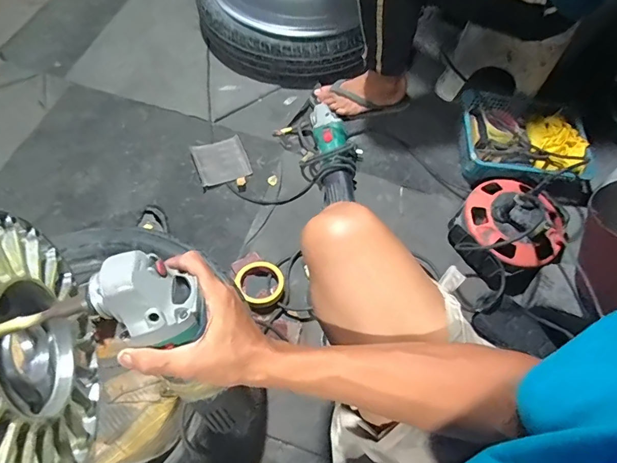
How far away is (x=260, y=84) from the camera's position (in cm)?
108.6

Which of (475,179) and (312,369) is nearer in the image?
(312,369)

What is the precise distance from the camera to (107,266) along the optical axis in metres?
0.338

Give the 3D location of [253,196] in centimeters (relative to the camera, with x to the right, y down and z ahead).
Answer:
(-12.7, -8.0, 93.5)

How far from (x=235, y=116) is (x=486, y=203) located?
0.633m

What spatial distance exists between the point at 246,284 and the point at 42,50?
0.897 meters

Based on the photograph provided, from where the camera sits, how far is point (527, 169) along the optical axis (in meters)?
0.881

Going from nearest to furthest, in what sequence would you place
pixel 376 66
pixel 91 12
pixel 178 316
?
pixel 178 316
pixel 376 66
pixel 91 12

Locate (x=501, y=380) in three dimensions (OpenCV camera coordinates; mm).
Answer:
(159, 123, 337)

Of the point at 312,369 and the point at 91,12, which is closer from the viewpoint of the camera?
the point at 312,369

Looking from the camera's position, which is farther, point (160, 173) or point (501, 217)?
point (160, 173)

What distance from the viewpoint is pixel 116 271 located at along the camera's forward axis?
33.2cm

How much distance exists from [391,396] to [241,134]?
797 mm

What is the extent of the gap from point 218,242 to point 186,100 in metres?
0.415

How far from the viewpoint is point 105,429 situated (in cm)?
52.6

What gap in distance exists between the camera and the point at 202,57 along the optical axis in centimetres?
111.9

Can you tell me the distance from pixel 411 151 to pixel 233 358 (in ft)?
2.494

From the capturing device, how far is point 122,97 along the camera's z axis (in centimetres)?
101.8

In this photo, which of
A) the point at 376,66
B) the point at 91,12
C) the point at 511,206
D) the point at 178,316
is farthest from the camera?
the point at 91,12

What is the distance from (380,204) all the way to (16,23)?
1.149 metres

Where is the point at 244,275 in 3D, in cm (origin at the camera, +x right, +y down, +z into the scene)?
(-12.9, 9.0, 81.4)

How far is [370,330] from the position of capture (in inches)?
16.31

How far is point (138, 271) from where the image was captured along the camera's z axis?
0.335 m
